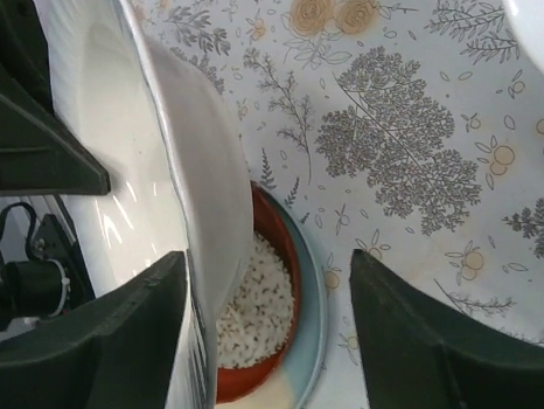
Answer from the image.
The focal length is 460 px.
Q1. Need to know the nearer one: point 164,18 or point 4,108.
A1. point 4,108

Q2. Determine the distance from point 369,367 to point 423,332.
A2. 4.2 centimetres

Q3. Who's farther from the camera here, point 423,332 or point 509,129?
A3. point 509,129

